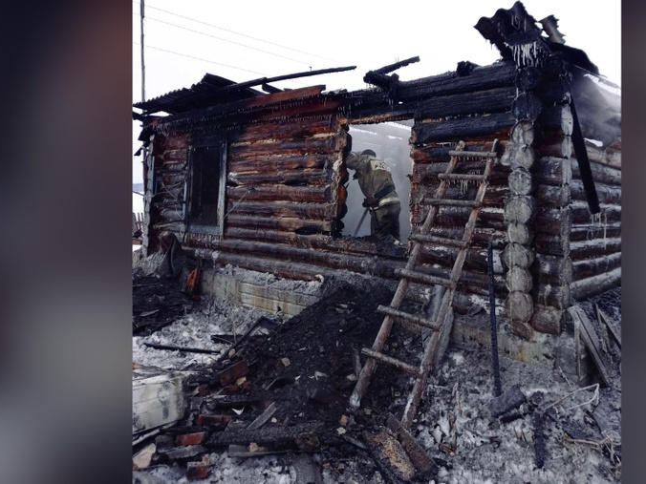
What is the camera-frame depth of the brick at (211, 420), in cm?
469.9
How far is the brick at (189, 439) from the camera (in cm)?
432.8
